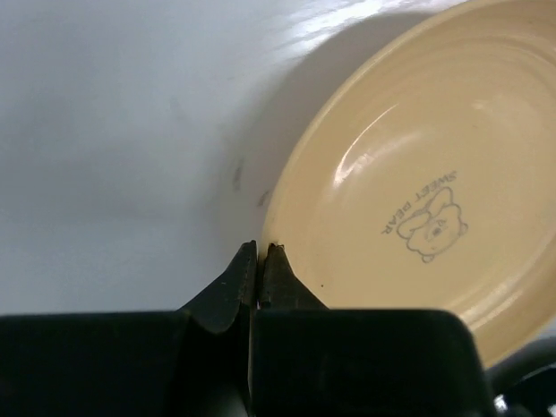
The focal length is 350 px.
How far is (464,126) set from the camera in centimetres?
15.8

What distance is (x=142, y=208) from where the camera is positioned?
6.56 inches

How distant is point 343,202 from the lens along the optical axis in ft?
0.54

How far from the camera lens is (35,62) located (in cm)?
13.6

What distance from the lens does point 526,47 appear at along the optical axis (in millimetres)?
145

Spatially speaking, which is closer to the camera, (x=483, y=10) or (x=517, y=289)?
(x=483, y=10)

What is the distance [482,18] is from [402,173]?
0.219ft

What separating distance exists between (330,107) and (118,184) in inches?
3.96

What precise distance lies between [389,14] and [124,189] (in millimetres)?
137

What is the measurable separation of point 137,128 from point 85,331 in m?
0.13

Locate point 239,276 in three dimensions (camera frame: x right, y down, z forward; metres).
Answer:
(-0.011, 0.020, 0.105)

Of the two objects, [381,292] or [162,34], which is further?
[381,292]

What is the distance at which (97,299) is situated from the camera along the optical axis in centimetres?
18.5

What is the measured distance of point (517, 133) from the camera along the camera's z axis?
6.46 inches

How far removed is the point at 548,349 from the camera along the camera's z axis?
24.4cm

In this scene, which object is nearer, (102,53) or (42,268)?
(102,53)

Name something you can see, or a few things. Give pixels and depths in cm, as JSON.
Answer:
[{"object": "yellow-orange plate", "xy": [421, 129], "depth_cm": 15.6}]

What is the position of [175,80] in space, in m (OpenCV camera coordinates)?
(-0.042, -0.053, 0.144)
